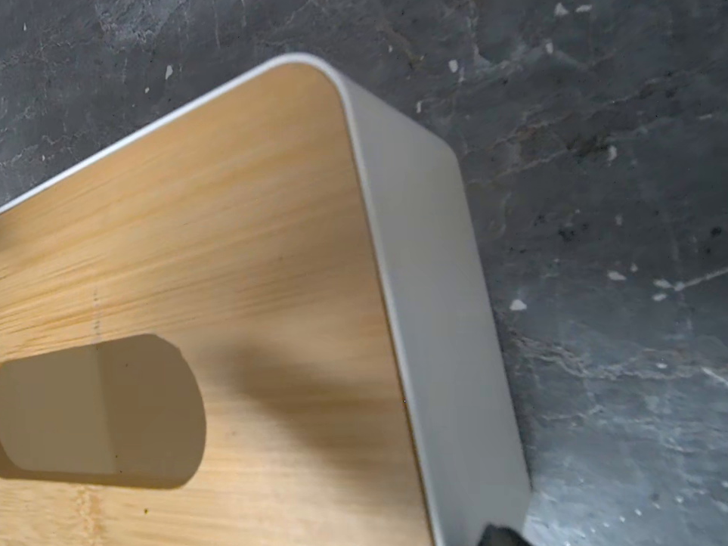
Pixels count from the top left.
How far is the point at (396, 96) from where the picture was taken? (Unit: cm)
19.2 cm
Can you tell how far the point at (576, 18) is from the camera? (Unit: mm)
171 mm
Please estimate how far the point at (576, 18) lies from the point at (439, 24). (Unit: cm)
4.0 cm
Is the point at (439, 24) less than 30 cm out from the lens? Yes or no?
yes
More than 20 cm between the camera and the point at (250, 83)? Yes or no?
no
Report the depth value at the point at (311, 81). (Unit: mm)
93 mm
